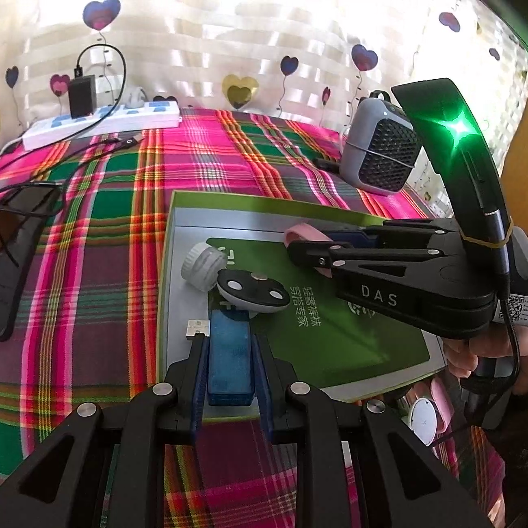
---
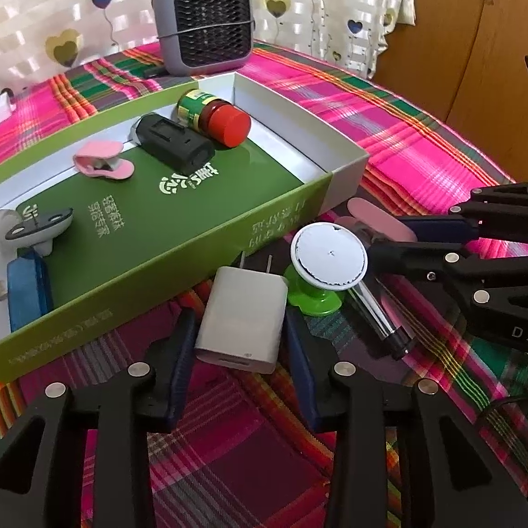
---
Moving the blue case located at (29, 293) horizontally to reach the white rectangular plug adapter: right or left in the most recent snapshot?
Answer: right
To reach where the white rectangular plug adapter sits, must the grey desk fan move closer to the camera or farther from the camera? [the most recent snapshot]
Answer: closer
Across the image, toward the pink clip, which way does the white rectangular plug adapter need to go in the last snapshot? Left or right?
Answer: left
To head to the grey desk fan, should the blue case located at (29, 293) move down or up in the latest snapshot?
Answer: up
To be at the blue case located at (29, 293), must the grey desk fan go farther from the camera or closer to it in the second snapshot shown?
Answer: closer
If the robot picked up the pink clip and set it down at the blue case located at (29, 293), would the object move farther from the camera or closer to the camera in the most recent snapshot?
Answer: closer
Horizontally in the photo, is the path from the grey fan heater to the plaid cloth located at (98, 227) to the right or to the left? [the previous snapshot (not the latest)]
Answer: left
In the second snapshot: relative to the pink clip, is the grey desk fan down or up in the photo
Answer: up
